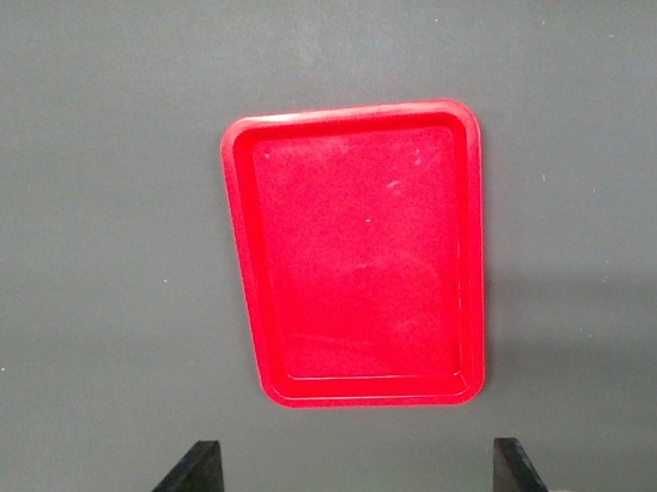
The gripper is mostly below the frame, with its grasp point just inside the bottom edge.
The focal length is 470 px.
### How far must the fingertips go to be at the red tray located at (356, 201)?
The Euclidean distance from the gripper fingertips to the red tray located at (356, 201) is 382 millimeters.

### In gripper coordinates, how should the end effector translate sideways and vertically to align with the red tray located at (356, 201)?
To line the gripper up with the red tray located at (356, 201) in its own frame, it should move 25 millimeters to the left and 132 millimeters up.

